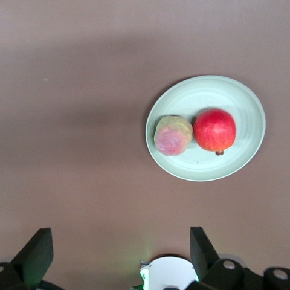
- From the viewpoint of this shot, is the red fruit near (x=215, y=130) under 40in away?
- yes
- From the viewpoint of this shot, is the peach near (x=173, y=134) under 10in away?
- no
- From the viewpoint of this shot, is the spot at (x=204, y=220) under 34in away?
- yes
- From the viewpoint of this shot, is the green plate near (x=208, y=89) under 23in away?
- yes
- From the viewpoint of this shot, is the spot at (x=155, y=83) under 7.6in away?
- no
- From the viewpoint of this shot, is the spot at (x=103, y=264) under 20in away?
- no
